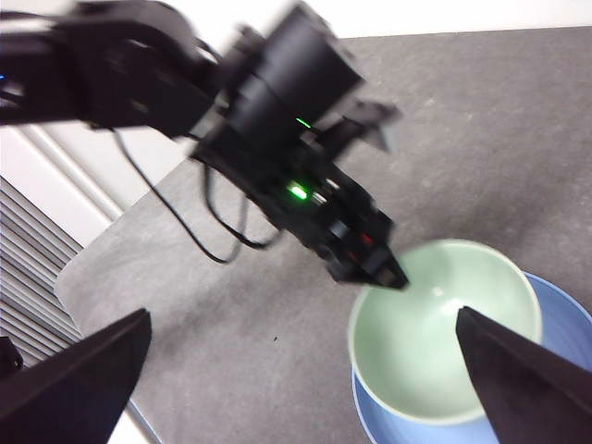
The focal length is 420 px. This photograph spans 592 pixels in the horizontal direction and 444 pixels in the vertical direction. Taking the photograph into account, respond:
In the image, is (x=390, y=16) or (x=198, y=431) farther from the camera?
(x=390, y=16)

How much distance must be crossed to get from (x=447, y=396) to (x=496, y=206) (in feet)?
0.816

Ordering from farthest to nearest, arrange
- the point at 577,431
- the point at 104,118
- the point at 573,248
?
1. the point at 573,248
2. the point at 104,118
3. the point at 577,431

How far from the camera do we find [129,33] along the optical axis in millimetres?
216

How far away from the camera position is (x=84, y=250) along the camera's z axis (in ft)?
2.533

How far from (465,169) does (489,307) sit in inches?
10.08

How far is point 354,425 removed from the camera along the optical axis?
369 millimetres

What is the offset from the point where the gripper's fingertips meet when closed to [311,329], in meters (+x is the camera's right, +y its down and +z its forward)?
(0.007, 0.089, 0.331)

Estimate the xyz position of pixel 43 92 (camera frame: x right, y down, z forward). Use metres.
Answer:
(-0.142, -0.070, 0.228)

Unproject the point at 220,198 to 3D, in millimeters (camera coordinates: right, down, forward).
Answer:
(-141, -38, 708)

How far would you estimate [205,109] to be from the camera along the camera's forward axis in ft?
0.816

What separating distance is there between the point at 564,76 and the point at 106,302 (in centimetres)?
72.9

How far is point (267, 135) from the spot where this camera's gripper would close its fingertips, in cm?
15.0

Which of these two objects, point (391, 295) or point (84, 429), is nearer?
point (84, 429)

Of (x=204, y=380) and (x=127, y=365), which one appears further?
(x=204, y=380)

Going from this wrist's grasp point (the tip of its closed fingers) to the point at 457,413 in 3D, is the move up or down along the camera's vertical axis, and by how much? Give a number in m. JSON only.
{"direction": "down", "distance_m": 0.097}

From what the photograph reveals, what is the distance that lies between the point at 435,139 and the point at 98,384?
0.563 metres

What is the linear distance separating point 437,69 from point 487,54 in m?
0.078

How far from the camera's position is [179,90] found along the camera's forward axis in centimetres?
23.8

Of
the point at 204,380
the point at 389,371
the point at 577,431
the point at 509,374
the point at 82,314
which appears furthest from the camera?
the point at 82,314

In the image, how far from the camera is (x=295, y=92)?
22.9 cm

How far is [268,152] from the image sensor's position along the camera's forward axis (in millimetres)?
257

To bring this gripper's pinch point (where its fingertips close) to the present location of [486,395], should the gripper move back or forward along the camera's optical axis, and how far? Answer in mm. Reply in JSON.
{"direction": "back", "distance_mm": 18}

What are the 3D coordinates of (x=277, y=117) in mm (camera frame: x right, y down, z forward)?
(-15, -60, 240)

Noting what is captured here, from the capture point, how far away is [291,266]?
0.531m

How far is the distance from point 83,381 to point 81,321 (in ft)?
2.047

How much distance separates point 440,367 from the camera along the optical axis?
31.0 cm
